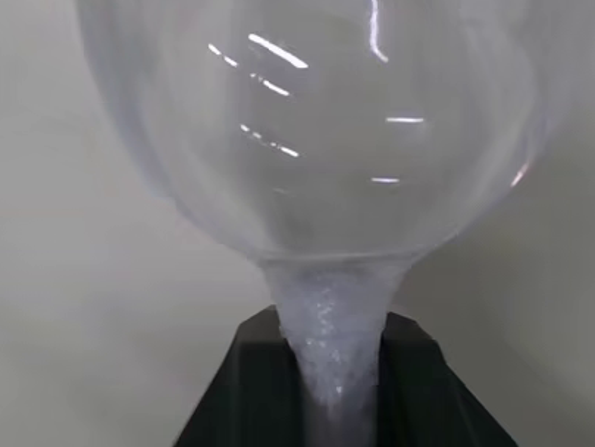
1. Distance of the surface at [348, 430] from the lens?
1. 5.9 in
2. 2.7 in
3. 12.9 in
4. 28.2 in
2
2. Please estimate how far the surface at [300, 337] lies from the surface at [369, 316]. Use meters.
0.010 m
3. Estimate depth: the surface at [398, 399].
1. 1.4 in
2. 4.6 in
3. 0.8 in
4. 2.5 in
4
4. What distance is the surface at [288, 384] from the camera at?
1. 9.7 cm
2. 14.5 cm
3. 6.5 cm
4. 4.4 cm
3
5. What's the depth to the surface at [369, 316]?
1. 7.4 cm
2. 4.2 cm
1
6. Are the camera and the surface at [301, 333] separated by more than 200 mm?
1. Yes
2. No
2
